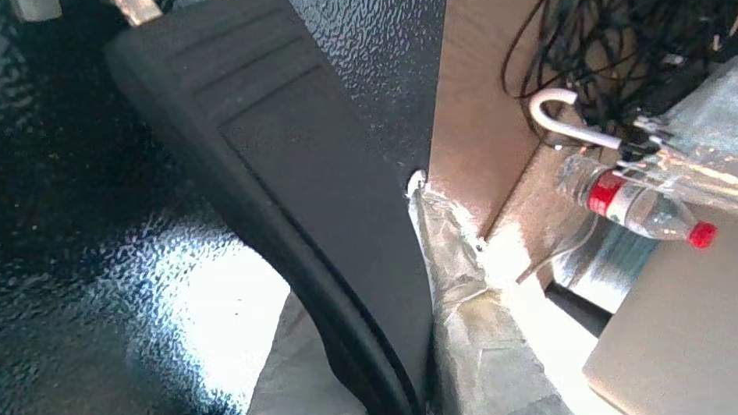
The depth of the spot at pixel x=664, y=325 is 0.82 m.
Of the spot at pixel x=499, y=189 and the spot at pixel x=564, y=290, the one nearer the lens is the spot at pixel x=499, y=189.
In camera coordinates, the spot at pixel x=563, y=59 has a depth of 0.67 m.
